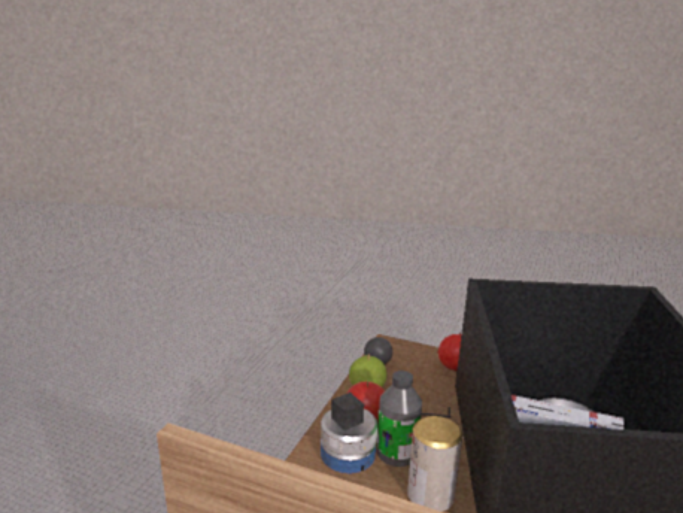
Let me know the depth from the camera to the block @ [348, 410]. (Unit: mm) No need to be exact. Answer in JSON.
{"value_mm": 878}
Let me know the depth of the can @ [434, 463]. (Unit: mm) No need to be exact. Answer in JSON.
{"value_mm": 799}
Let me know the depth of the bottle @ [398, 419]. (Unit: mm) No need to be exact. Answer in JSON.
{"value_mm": 887}
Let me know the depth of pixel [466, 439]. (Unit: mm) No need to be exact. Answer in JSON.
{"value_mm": 966}
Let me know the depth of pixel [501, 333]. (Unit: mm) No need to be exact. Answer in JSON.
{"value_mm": 1063}
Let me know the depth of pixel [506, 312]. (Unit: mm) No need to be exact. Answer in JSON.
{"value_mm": 1047}
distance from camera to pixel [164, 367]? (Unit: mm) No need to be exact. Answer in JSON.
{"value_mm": 2706}
